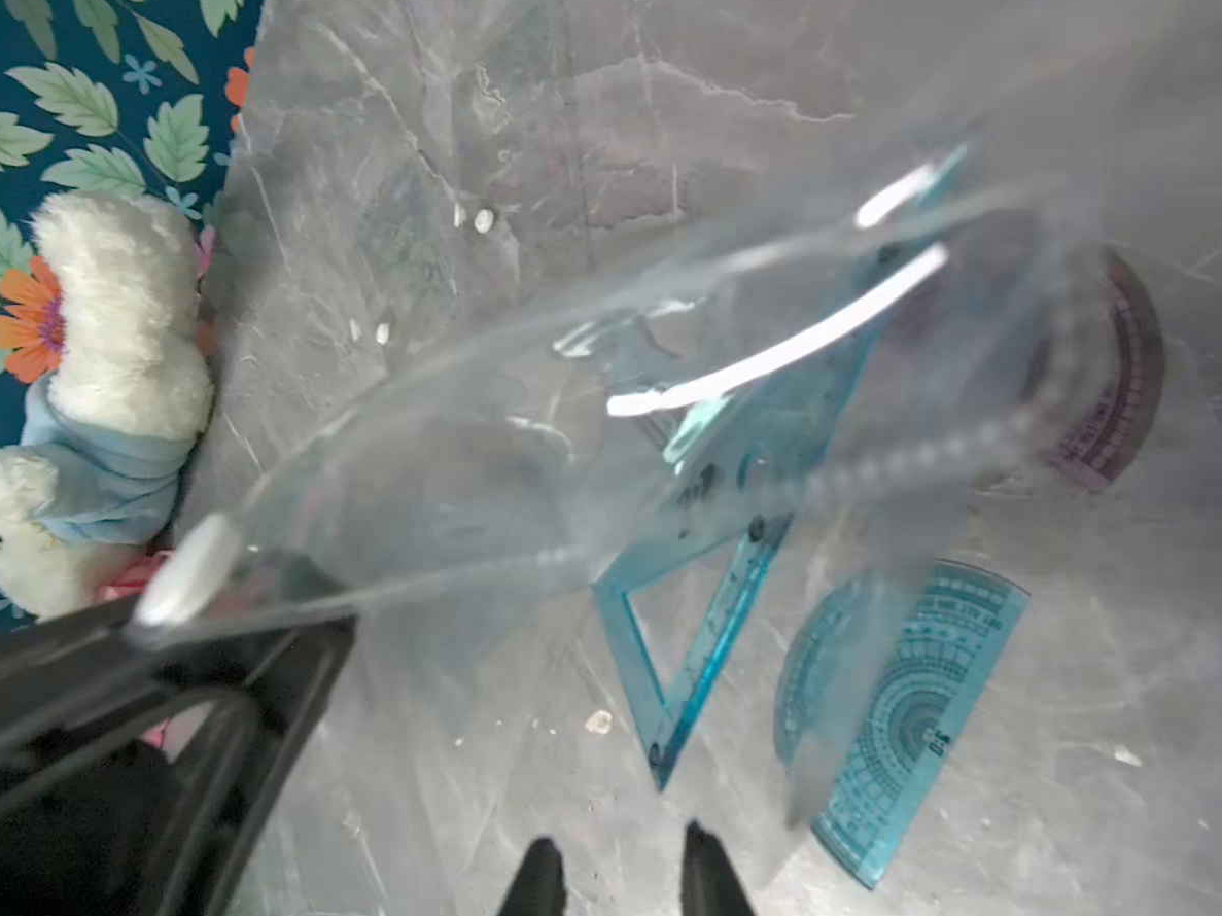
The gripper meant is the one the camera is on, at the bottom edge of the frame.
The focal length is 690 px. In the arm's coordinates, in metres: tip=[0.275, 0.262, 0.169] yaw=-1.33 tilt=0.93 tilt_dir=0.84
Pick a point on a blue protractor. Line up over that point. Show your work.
Blue protractor: at (905, 721)
Going straight down, the gripper lands at: (910, 767)
Error right in the picture ≈ 0.000 m
Error up in the picture ≈ 0.012 m
Picture right, in the arm's axes = (cos(yaw), sin(yaw)) = (cos(-1.33), sin(-1.33)) = (0.238, -0.971)
Picture up, in the arm's axes = (-sin(yaw), cos(yaw)) = (0.971, 0.238)
Move = error right * picture right + error up * picture up = 0.000 * (0.238, -0.971) + 0.012 * (0.971, 0.238) = (0.012, 0.003) m
New position = tip + move = (0.275, 0.262) + (0.012, 0.003) = (0.287, 0.265) m
Distance to move = sqrt(0.012^2 + 0.003^2) = 0.012 m
Already lined up (within 0.02 m)? 0.012 < 0.02, so yes
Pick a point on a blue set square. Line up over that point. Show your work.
Blue set square: at (730, 628)
Going straight down, the gripper lands at: (910, 767)
Error right in the picture ≈ -0.055 m
Error up in the picture ≈ 0.041 m
Picture right, in the arm's axes = (cos(yaw), sin(yaw)) = (cos(-1.33), sin(-1.33)) = (0.238, -0.971)
Picture up, in the arm's axes = (-sin(yaw), cos(yaw)) = (0.971, 0.238)
Move = error right * picture right + error up * picture up = -0.055 * (0.238, -0.971) + 0.041 * (0.971, 0.238) = (0.027, 0.063) m
New position = tip + move = (0.275, 0.262) + (0.027, 0.063) = (0.302, 0.325) m
Distance to move = sqrt(0.027^2 + 0.063^2) = 0.069 m
Already lined up (within 0.02 m)? 0.069 >= 0.02, so no
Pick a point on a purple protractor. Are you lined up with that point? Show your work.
Purple protractor: at (1113, 392)
Going straight down, the gripper lands at: (910, 767)
Error right in the picture ≈ 0.067 m
Error up in the picture ≈ 0.100 m
Picture right, in the arm's axes = (cos(yaw), sin(yaw)) = (cos(-1.33), sin(-1.33)) = (0.238, -0.971)
Picture up, in the arm's axes = (-sin(yaw), cos(yaw)) = (0.971, 0.238)
Move = error right * picture right + error up * picture up = 0.067 * (0.238, -0.971) + 0.100 * (0.971, 0.238) = (0.113, -0.041) m
New position = tip + move = (0.275, 0.262) + (0.113, -0.041) = (0.388, 0.221) m
Distance to move = sqrt(0.113^2 + (-0.041)^2) = 0.120 m
Lined up (within 0.02 m)? 0.120 >= 0.02, so no
